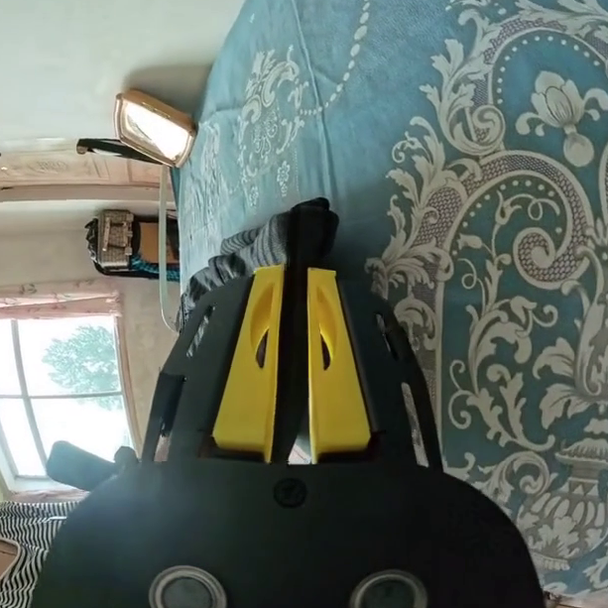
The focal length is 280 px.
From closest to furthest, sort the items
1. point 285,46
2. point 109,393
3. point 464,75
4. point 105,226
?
point 464,75 → point 285,46 → point 105,226 → point 109,393

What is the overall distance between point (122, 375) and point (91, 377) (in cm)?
50.3

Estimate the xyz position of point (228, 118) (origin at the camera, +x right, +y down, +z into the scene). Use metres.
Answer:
(-0.202, -0.495, 0.627)

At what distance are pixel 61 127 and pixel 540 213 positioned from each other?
70.15 inches

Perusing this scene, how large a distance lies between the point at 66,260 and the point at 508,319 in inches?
162.83

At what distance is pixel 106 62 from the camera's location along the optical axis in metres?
0.60

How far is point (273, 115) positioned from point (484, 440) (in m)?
0.54

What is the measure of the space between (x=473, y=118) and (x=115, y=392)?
4521 millimetres

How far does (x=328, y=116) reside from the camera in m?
0.29

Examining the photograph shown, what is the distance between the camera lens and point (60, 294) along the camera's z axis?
2.73m

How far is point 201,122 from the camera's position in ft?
2.92

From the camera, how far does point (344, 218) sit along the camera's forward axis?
293mm

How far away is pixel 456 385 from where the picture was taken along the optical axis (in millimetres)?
192

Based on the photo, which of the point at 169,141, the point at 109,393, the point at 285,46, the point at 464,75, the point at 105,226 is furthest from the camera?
the point at 109,393

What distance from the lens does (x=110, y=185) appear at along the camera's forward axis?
2036 mm

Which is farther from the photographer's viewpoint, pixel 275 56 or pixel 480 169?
pixel 275 56

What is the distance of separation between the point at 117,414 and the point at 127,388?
54.2 cm

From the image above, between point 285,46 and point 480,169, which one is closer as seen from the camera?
point 480,169

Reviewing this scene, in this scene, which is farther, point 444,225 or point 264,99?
point 264,99

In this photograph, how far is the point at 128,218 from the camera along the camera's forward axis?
7.978 feet

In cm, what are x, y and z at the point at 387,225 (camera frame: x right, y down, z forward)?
(7.7, -7.1, 24.4)

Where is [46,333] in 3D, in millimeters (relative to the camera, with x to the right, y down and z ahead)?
(-3447, 492, 2763)

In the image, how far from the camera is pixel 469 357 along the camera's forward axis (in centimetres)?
18.3
